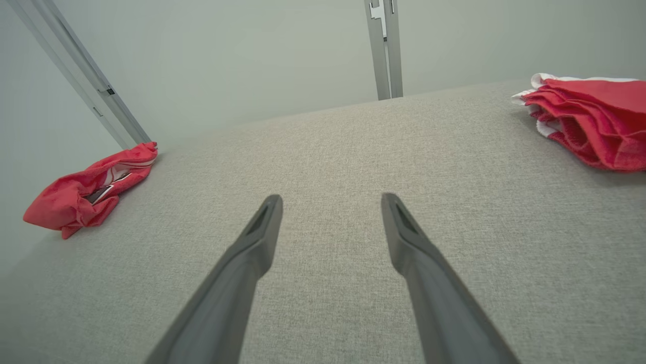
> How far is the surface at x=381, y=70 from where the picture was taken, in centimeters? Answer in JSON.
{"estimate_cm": 71.8}
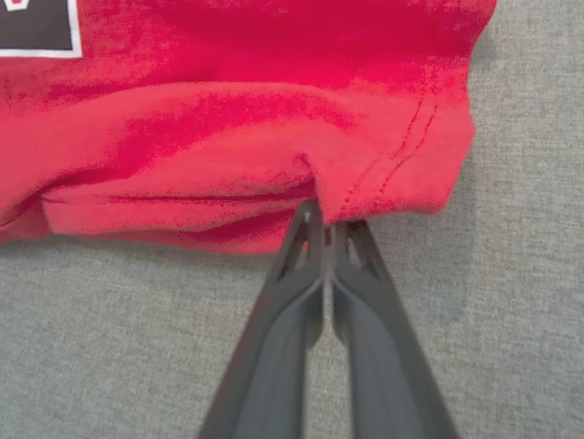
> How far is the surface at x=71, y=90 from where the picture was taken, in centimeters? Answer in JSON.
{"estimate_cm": 17.0}
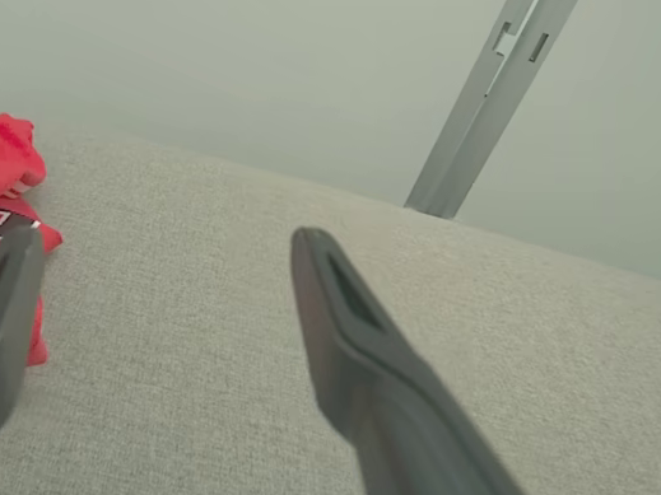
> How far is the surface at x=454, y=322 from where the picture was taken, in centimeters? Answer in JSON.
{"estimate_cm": 42.6}
